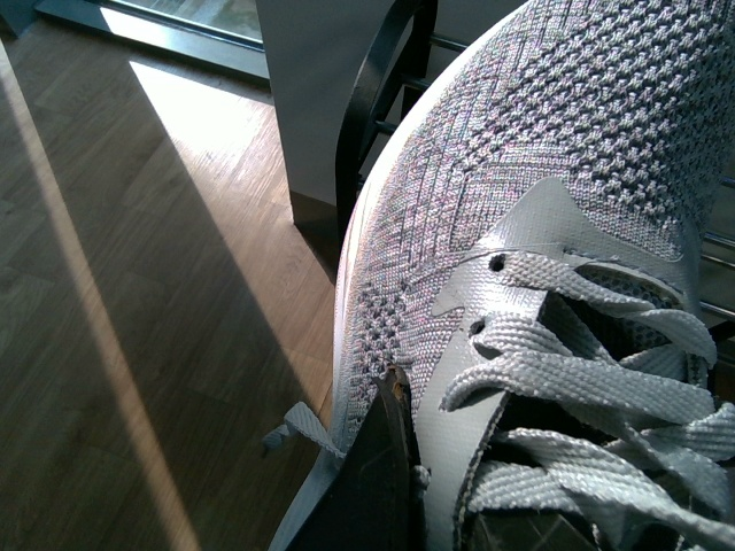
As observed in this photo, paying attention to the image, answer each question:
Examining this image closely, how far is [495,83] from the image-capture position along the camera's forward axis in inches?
4.47

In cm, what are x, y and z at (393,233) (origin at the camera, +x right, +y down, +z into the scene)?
(0.6, -1.2, 11.4)

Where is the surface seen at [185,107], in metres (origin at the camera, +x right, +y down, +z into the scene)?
(-0.369, -0.355, 0.926)

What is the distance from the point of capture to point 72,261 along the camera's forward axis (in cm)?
77.9

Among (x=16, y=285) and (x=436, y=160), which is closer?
(x=436, y=160)

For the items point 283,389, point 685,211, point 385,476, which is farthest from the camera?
point 283,389

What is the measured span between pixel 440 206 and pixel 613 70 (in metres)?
0.051

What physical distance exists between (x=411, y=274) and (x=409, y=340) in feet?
0.053

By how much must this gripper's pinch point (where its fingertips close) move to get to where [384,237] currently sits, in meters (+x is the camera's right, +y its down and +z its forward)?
(-0.005, -0.033, 0.014)

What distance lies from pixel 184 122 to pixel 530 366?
98.5 centimetres

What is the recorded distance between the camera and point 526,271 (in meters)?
0.084

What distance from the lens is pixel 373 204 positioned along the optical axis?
123mm

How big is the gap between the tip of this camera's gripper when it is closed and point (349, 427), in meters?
0.018

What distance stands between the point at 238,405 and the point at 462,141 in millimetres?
653

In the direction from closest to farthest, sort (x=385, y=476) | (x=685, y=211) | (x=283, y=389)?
(x=385, y=476), (x=685, y=211), (x=283, y=389)

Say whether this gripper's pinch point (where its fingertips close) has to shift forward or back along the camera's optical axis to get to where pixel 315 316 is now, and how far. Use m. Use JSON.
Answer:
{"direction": "forward", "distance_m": 0.648}

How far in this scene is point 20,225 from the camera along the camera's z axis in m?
0.803

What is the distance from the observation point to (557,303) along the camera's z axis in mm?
83

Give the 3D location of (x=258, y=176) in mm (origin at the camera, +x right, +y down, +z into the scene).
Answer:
(-204, -199, 863)

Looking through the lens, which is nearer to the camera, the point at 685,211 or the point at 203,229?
the point at 685,211

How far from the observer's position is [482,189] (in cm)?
10.4

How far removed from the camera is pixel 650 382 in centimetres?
7.4

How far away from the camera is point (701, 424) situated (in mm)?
73

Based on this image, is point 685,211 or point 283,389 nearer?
point 685,211

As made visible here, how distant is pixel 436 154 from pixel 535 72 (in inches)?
1.19

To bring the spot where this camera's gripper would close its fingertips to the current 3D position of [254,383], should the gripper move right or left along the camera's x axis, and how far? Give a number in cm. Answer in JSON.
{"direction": "left", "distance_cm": 18.1}

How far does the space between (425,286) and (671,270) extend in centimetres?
5.2
